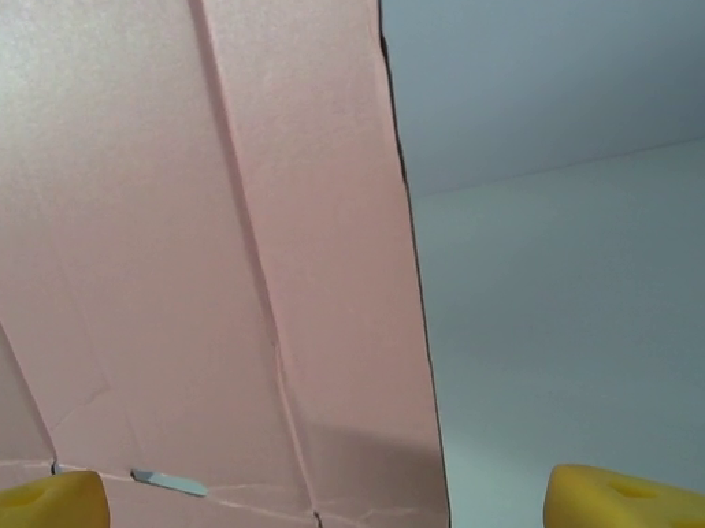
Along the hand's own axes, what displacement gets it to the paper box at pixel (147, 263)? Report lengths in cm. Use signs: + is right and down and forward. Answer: -4.0, -2.6, 4.2
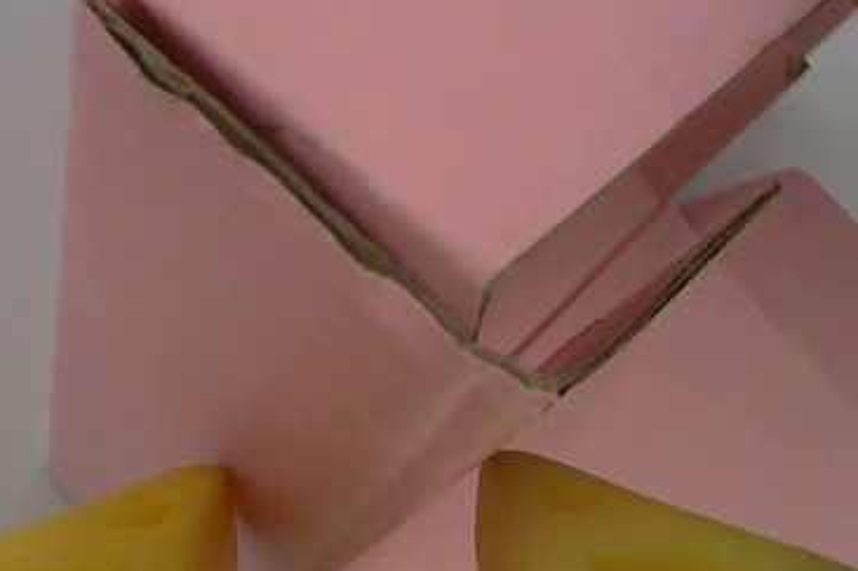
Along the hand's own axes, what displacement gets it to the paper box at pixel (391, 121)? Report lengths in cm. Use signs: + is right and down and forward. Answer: 0.3, -4.4, -0.4
